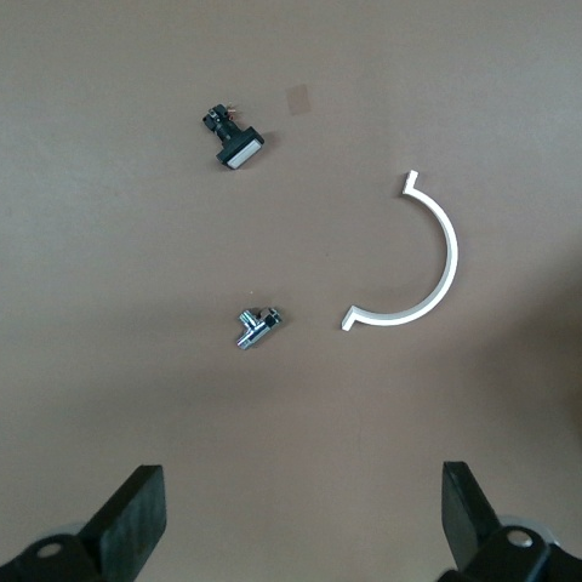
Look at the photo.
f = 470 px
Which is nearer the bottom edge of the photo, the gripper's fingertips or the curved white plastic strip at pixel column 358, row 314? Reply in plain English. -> The gripper's fingertips are nearer the bottom of the photo than the curved white plastic strip at pixel column 358, row 314.
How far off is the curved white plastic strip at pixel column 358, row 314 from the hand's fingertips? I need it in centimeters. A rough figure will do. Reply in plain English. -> From the fingertips, the distance to the curved white plastic strip at pixel column 358, row 314 comes to 39 cm.
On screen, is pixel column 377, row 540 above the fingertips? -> No.
